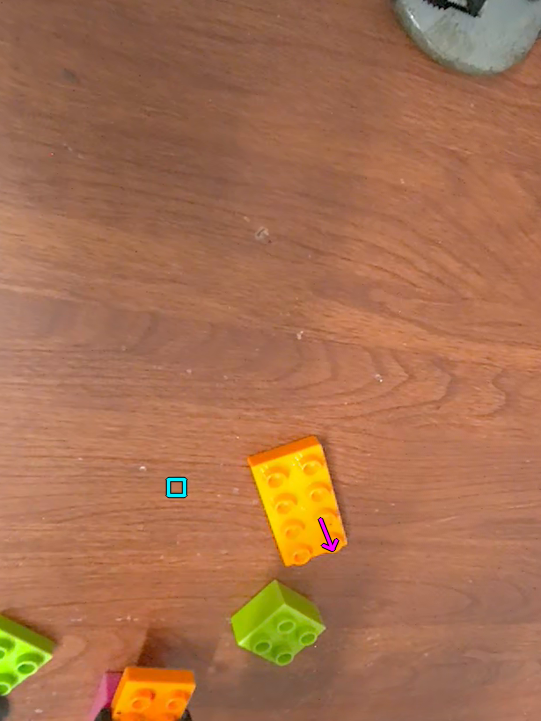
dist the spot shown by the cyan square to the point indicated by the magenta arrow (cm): 8.4
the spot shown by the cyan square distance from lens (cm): 27.1
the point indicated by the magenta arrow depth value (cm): 29.6
